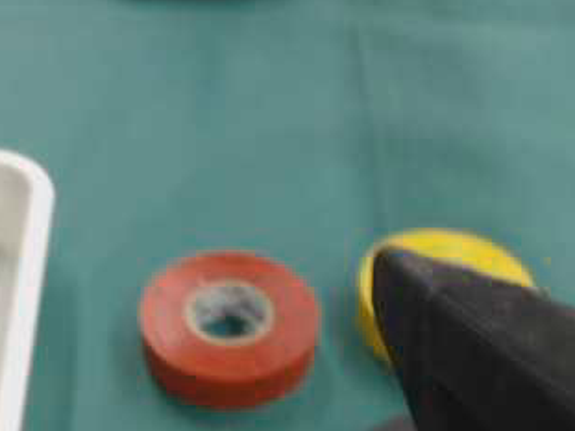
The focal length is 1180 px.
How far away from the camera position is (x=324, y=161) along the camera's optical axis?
1.952ft

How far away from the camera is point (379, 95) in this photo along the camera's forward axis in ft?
2.110

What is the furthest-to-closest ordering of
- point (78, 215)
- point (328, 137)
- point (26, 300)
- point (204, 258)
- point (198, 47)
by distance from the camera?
point (198, 47)
point (328, 137)
point (78, 215)
point (204, 258)
point (26, 300)

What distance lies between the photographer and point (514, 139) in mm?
621

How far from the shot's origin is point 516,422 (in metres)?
0.119

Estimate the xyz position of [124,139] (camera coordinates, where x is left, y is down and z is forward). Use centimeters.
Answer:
(8.3, -3.9, 59.8)

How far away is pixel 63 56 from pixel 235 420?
0.903 feet

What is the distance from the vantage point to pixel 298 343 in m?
0.472

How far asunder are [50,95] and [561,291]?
0.281 metres

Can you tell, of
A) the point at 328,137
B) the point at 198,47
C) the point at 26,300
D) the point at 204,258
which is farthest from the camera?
the point at 198,47

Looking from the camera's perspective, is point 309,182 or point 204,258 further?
point 309,182

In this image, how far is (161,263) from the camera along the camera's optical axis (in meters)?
0.529

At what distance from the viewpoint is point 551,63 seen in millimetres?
680

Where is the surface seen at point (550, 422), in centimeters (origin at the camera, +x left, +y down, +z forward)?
(-2.4, 1.9, 11.0)

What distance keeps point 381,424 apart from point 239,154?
0.635 feet

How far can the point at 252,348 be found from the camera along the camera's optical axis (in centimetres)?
46.9

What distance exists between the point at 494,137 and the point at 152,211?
0.187 m

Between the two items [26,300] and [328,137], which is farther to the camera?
[328,137]

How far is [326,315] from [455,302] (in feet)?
1.238

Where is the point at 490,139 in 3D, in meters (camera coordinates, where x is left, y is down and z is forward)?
(-0.105, -0.039, 0.619)

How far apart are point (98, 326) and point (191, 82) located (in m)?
0.190

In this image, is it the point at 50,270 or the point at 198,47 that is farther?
the point at 198,47

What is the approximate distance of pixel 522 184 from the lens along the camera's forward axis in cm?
59.3
